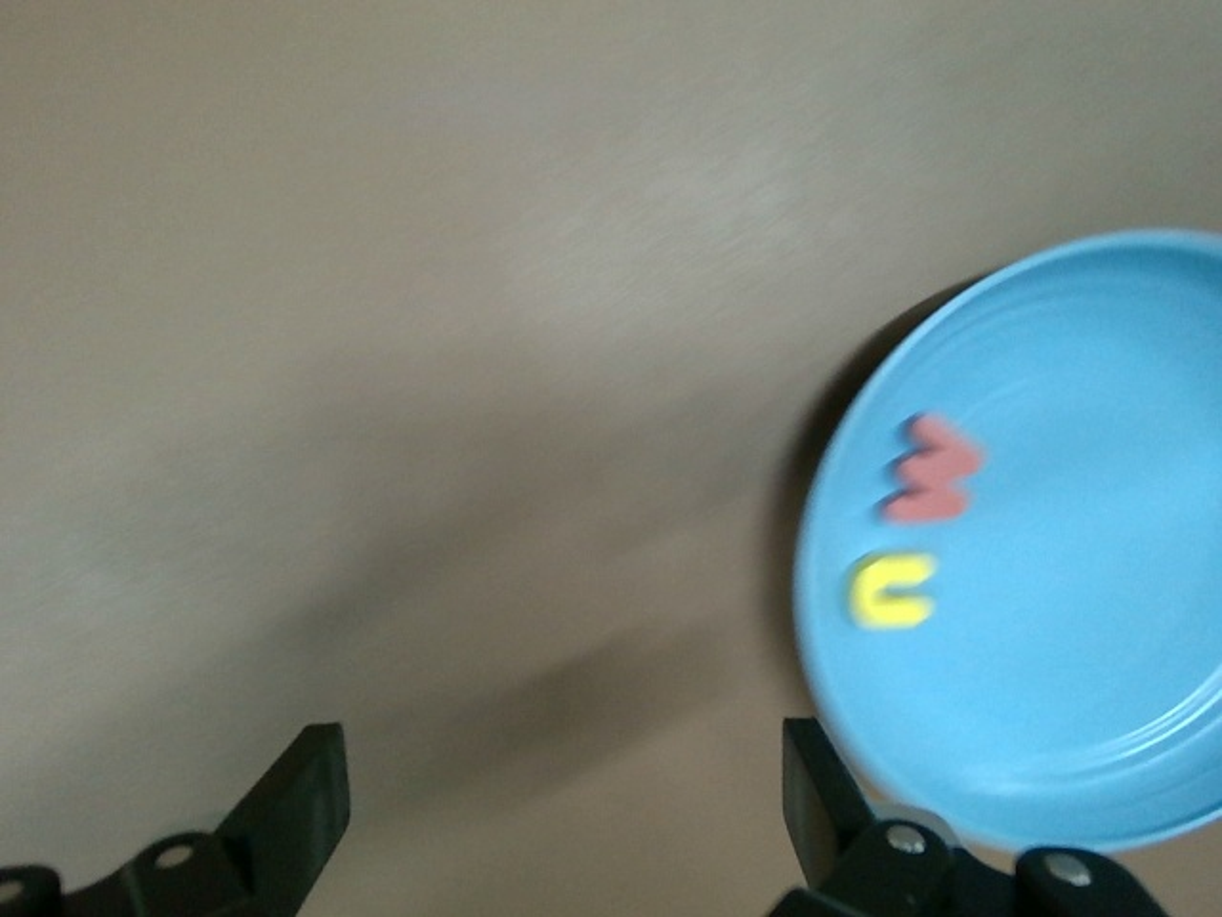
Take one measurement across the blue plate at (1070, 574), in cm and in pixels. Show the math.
Actual size ≈ 18.6 cm
Edges: (1007, 268), (1007, 847)
Size in pixels = 847 - 268 = 579 px
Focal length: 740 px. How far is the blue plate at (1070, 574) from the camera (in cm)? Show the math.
Distance = focal length × actual size / size in pixels = 740 × 18.6 / 579 = 23.8 cm
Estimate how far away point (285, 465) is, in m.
0.229
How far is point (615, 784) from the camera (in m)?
0.254
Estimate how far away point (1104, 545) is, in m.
0.247
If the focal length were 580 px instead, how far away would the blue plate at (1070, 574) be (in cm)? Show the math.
Distance = focal length × actual size / size in pixels = 580 × 18.6 / 579 = 18.6 cm
